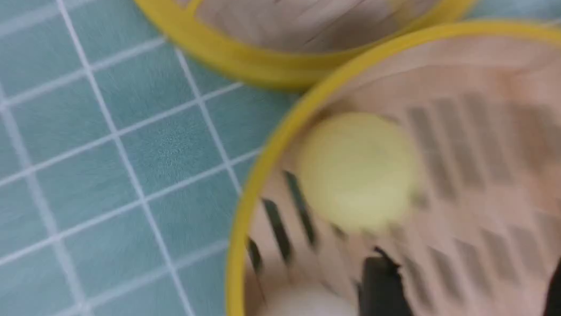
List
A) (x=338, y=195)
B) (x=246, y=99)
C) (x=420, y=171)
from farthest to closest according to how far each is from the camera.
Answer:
(x=246, y=99), (x=420, y=171), (x=338, y=195)

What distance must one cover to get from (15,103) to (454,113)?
0.753 ft

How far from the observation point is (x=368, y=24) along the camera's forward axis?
0.26m

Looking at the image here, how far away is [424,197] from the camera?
0.24 metres

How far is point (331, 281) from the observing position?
22.7 cm

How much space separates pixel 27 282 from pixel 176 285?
76 millimetres

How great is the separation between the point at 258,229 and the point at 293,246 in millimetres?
19

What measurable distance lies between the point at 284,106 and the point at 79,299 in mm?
148

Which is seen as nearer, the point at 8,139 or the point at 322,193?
the point at 322,193

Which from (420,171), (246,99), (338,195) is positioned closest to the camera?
(338,195)

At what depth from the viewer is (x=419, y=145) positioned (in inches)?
9.39

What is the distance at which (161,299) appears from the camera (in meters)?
0.25

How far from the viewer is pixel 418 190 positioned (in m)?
0.24

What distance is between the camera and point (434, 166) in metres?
0.24

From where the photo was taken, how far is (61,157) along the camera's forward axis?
0.26 m

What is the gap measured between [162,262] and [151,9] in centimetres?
13.1

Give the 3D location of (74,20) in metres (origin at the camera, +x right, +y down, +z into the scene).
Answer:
(-0.113, -0.075, 0.269)

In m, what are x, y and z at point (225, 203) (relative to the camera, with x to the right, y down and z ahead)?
(-0.029, 0.025, 0.258)

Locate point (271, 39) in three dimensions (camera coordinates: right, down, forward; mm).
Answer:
(-5, -61, 251)

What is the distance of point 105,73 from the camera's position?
0.872ft

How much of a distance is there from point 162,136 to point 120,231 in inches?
2.16

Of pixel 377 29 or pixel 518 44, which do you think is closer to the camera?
pixel 518 44

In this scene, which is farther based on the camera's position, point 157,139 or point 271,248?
point 157,139
